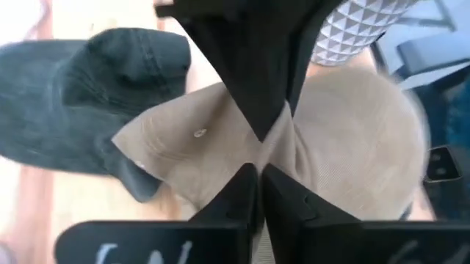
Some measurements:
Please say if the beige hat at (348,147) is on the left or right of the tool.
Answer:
right
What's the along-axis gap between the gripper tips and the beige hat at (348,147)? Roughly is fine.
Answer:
2 cm
